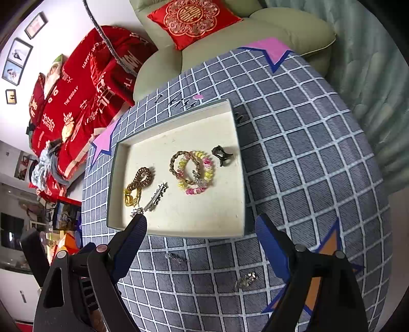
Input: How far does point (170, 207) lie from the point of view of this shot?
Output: Roughly 26.2 centimeters.
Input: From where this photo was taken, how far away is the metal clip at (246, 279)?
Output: I'd say 17.8 centimeters.
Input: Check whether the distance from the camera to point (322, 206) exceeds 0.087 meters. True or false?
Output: True.
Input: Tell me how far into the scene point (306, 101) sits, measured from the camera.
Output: It's roughly 20.4 centimeters from the lens.
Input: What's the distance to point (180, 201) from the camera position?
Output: 25.7 centimeters.
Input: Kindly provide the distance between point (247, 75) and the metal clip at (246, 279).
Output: I'd say 36.8 centimeters.
